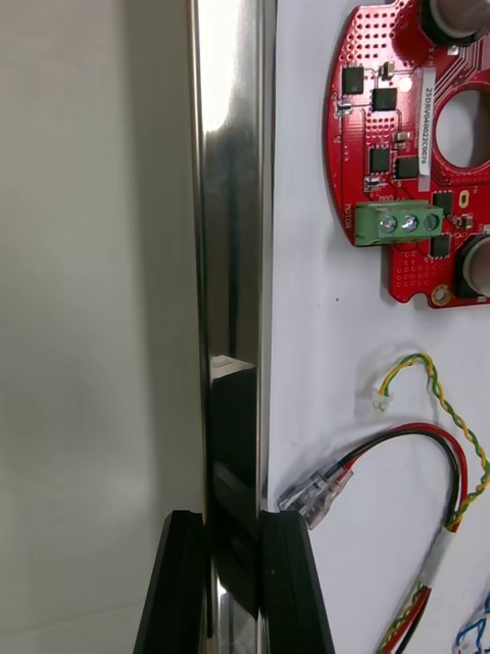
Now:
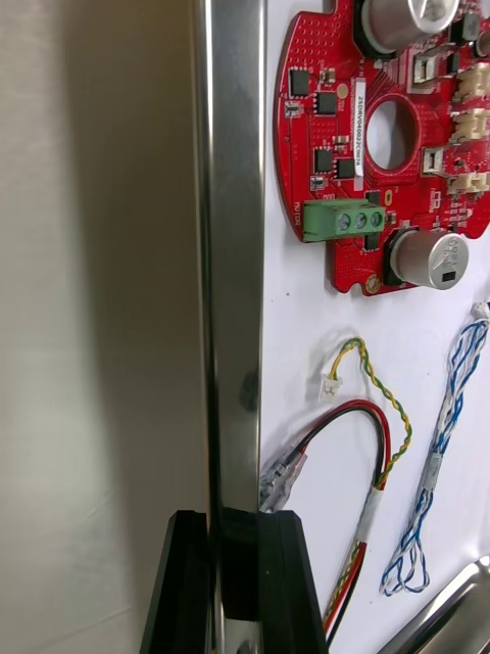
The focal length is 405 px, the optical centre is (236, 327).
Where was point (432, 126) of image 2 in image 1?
out of view
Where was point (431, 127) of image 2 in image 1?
out of view
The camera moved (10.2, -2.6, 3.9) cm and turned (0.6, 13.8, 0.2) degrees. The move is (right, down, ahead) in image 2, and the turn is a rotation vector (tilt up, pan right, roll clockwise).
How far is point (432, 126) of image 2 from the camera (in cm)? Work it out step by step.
Match in image 1: out of view, so can't triangulate
Depth ≈ 16.0 cm
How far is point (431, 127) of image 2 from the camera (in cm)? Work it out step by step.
Match in image 1: out of view, so can't triangulate
Depth ≈ 16.0 cm
